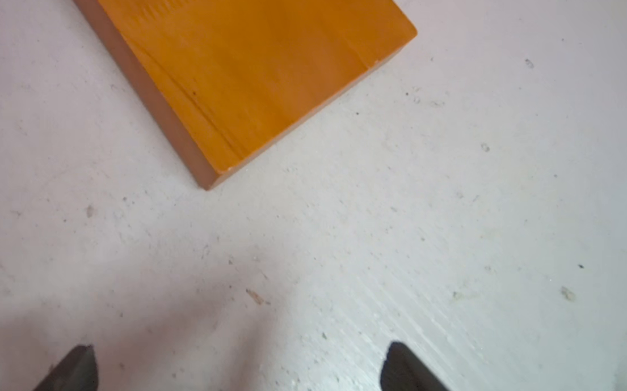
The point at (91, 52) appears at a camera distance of 0.13 m.
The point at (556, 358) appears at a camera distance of 0.19 m.
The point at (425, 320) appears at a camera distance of 0.16 m.
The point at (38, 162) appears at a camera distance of 0.11 m.
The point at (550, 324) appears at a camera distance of 0.19 m.
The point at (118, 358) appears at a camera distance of 0.11 m.
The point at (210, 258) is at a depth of 0.13 m.
